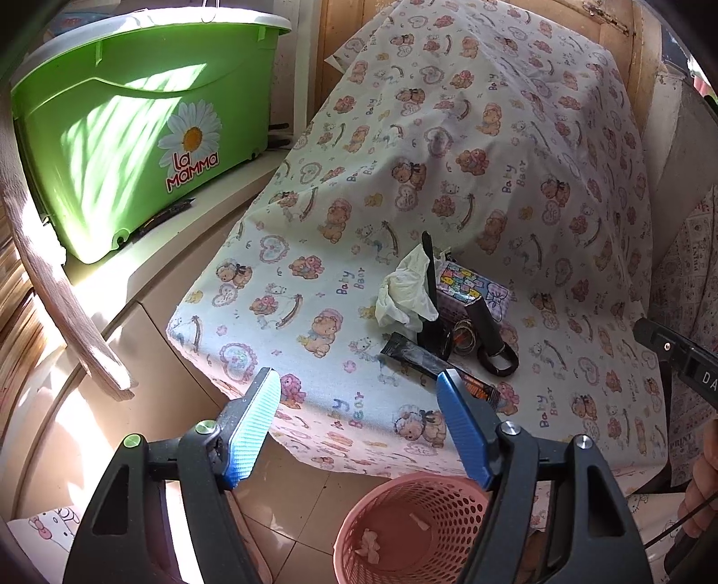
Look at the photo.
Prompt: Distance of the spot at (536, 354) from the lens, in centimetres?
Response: Maybe 21.9 centimetres.

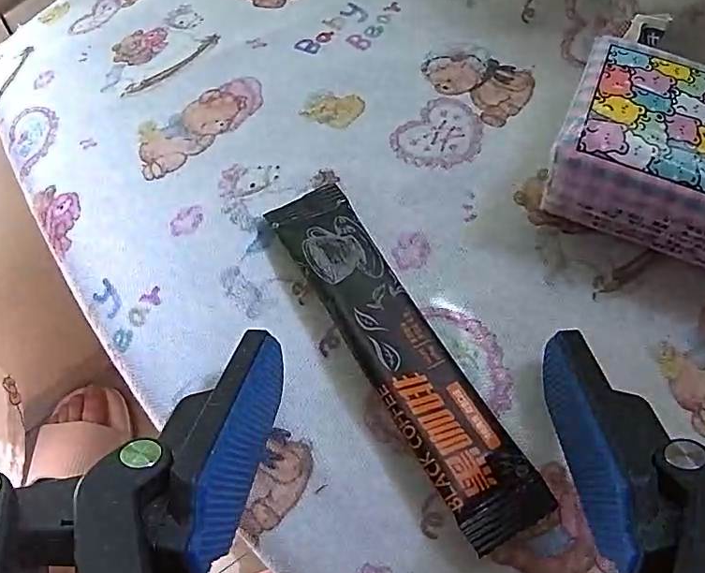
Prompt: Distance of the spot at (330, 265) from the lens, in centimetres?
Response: Maybe 13.9 centimetres.

